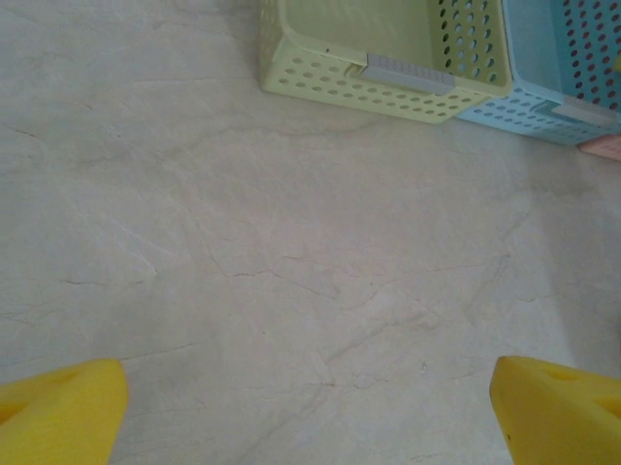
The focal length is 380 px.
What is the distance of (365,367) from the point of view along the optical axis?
0.312 meters

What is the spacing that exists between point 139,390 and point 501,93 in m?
0.355

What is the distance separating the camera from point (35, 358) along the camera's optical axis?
9.05 inches

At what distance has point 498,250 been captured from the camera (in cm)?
39.3

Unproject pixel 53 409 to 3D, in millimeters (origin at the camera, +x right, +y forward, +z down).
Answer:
(-46, 69, 32)

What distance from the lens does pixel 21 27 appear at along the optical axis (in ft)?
0.857

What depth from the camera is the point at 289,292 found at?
0.299 metres

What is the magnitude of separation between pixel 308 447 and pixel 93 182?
0.245 meters

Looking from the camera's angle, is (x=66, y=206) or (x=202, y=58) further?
(x=202, y=58)

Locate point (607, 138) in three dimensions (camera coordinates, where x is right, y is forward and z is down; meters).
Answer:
(0.354, 0.441, -0.112)

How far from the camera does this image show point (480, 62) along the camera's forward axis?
345mm

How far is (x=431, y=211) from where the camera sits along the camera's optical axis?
368 mm

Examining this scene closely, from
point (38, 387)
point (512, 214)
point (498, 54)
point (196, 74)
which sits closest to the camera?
point (38, 387)

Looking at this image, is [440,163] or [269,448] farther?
[440,163]

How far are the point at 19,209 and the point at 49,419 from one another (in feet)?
0.743

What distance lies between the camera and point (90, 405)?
8.0 cm

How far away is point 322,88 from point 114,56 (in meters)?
0.161

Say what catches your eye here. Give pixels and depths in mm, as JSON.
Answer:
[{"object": "green basket", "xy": [340, 82], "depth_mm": 305}, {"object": "table", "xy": [291, 291], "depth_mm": 300}]
